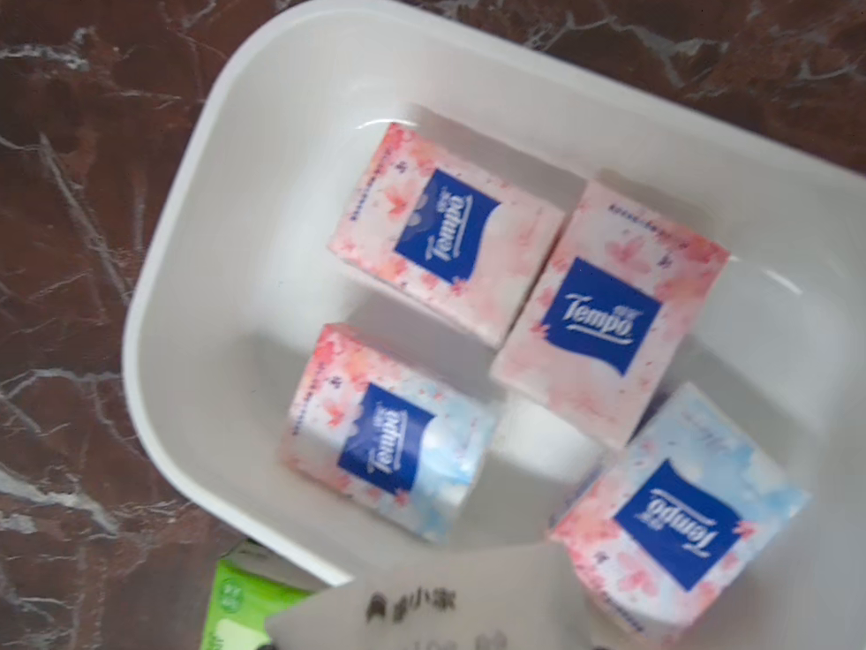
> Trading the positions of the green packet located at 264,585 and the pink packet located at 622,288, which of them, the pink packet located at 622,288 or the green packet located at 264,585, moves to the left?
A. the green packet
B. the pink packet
B
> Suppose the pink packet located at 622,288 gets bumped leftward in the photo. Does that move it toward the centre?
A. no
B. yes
B
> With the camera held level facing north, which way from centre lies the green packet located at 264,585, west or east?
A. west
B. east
A
